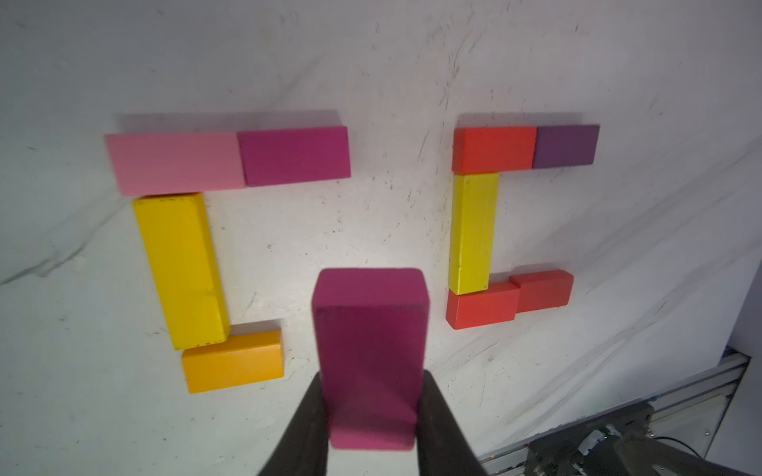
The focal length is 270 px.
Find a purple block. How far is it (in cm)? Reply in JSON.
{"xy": [564, 147], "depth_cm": 20.4}
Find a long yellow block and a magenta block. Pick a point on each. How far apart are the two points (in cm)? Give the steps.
Long yellow block: at (173, 223), depth ≈ 14.8 cm
Magenta block: at (369, 304), depth ≈ 6.3 cm
Difference in the image plane ≈ 11.2 cm
Depth difference = 14.8 - 6.3 = 8.5 cm
Total distance = √(difference in the image plane² + depth difference²) = √(11.2² + 8.5²) = 14.1 cm
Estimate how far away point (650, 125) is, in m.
0.239
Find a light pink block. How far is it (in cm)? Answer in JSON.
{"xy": [162, 164], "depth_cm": 13.9}
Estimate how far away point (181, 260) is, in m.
0.154
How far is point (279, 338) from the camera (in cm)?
19.0
